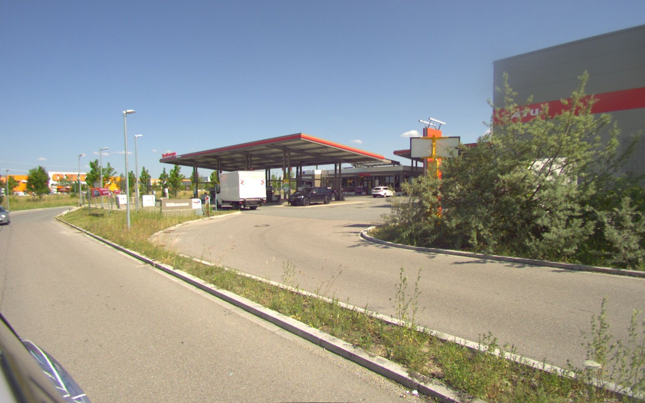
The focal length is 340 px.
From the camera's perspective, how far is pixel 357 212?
23.2 metres

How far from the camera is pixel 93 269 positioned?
7692mm

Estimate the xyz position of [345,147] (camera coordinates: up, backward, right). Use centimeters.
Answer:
(504, -3293, 273)

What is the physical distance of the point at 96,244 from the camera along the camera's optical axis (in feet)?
41.5

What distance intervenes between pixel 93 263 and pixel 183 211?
11946 mm

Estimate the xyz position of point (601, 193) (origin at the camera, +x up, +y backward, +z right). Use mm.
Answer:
(127, -6507, 5507)

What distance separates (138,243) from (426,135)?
10061mm

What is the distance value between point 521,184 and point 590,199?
53.5 inches

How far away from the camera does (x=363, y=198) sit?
5047 centimetres

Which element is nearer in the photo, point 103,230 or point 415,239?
point 415,239

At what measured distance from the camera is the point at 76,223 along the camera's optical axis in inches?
947

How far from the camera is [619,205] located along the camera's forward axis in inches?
258

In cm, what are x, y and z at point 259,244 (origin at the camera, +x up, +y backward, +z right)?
(-141, -1109, -191)

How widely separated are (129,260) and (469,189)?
30.2ft

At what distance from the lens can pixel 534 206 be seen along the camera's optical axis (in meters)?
7.80

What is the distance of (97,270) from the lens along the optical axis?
24.9ft

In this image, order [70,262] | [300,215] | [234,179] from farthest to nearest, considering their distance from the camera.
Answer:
[234,179] → [300,215] → [70,262]

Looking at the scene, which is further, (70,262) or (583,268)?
(70,262)

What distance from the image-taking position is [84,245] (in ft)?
40.5

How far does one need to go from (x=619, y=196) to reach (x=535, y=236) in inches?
67.9

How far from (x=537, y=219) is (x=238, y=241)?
29.6 feet

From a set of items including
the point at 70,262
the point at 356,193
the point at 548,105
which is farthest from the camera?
the point at 356,193

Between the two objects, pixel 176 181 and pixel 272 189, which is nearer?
pixel 272 189
